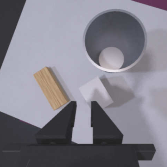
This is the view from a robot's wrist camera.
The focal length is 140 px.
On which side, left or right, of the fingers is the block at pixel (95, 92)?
right
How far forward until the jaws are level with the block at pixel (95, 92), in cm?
7.6 cm
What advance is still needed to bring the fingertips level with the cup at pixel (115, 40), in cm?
15.1 cm
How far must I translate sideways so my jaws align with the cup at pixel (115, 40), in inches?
right: 2.0 in
